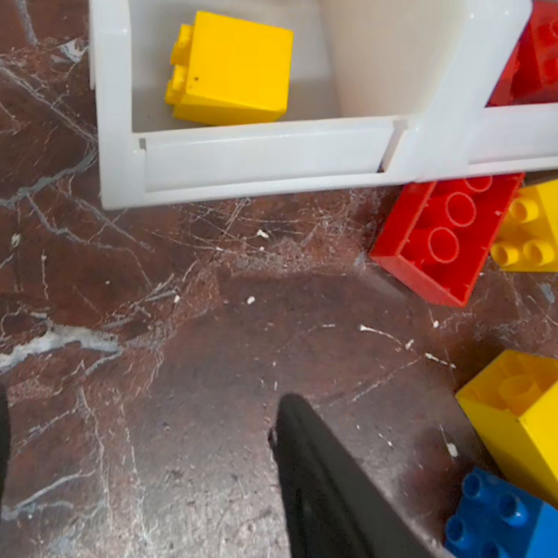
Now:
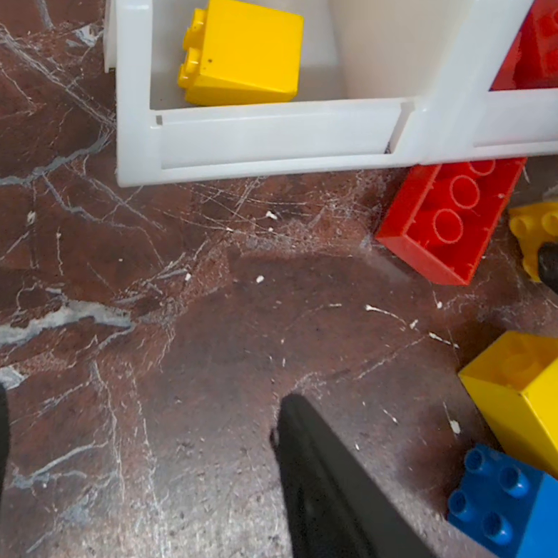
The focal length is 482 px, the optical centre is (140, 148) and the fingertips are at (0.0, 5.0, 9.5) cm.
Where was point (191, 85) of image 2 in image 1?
[178, 102]
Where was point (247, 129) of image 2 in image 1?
[234, 150]
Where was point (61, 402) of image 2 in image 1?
[47, 431]
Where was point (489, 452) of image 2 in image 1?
[487, 477]
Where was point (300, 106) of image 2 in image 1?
[288, 126]
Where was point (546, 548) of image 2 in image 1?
out of view
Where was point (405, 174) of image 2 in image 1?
[400, 191]
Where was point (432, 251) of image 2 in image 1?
[427, 271]
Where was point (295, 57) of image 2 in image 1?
[284, 73]
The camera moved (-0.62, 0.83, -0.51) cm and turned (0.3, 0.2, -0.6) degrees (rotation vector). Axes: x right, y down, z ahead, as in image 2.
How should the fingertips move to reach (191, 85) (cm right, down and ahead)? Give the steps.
In image 1: (178, 102)
Lens distortion: small
With the camera's turn undone = (178, 102) rotated by (-0.3, -0.2, 0.6) degrees = (177, 105)
Shift in y = 105 − 85 = 20 px
Pixels from centre = 105 − 148 = -43 px
Depth = (focal length × move down − pixels from centre × move ahead) ÷ shift = (482 × 0.83 − (-43) × (-0.51)) ÷ 20 = (400.06 − 21.93) ÷ 20 = 378.13 ÷ 20 = 18.9 cm
Right of the camera ≈ 2.0 cm
Down from the camera ≈ -2.3 cm
From the fingertips = (right, down, depth) − fingertips = (2.0, -2.3, 18.9) − (0.0, 5.0, 9.5) = (2.0, -7.3, 9.4) cm
Between the fingers? no
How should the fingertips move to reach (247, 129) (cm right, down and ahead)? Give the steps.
In image 1: (234, 150)
Lens distortion: small
With the camera's turn undone = (234, 150) rotated by (-0.3, -0.2, 0.6) degrees = (232, 153)
Shift in y = 153 − 129 = 24 px
Pixels from centre = 153 − 148 = 5 px
Depth = (focal length × move down − pixels from centre × move ahead) ÷ shift = (482 × 0.83 − 5 × (-0.51)) ÷ 24 = (400.06 − (-2.55)) ÷ 24 = 402.61 ÷ 24 = 16.8 cm
Right of the camera = (x − centre x) × depth ÷ focal length = (247 − 140) × 16.8 ÷ 482 = 3.7 cm
Down from the camera = (y − centre y) × depth ÷ focal length = (129 − 148) × 16.8 ÷ 482 = -0.7 cm
From the fingertips = (right, down, depth) − fingertips = (3.7, -0.7, 16.8) − (0.0, 5.0, 9.5) = (3.7, -5.7, 7.3) cm
Between the fingers? no
